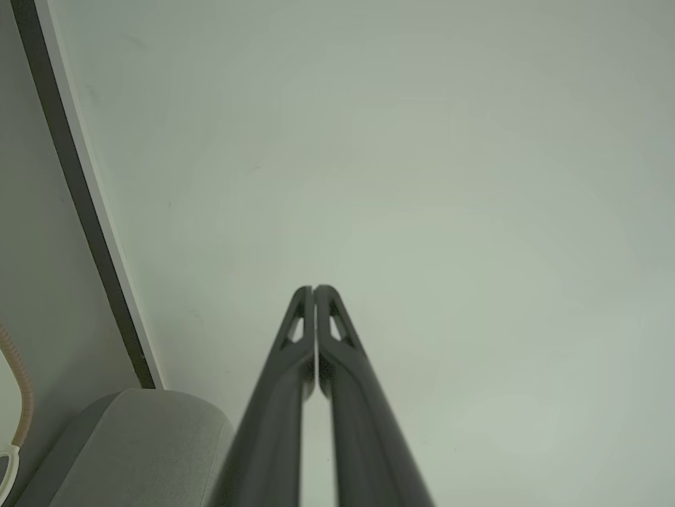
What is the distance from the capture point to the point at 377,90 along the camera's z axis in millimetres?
597

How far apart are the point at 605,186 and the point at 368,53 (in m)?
0.514

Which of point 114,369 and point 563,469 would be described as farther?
point 563,469

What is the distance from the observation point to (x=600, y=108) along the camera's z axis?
24.46 inches

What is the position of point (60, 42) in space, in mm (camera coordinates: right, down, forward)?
(-458, -351, 526)

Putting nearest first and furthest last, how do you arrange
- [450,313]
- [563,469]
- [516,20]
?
[516,20] → [450,313] → [563,469]

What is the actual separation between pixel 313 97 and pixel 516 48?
0.334 meters

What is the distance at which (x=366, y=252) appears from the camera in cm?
74.4

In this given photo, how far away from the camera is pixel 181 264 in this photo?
2.426 feet

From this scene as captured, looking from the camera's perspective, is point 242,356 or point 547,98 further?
point 242,356

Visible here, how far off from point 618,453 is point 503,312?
763 millimetres

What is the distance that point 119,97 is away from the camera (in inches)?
22.69

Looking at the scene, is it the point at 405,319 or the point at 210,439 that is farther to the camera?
the point at 405,319

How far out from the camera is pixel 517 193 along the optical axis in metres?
0.692

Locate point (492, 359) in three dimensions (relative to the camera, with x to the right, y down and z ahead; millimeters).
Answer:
(395, 271, 898)

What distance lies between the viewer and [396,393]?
955 millimetres

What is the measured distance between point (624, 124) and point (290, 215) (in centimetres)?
62.1

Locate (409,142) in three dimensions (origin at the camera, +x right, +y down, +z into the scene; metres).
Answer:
(0.129, -0.200, 0.642)

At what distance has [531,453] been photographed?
3.603ft

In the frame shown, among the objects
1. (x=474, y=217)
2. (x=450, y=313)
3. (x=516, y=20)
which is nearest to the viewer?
(x=516, y=20)

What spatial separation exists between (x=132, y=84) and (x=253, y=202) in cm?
28.9

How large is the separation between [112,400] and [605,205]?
3.452 feet

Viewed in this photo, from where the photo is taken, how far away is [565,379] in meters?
0.935
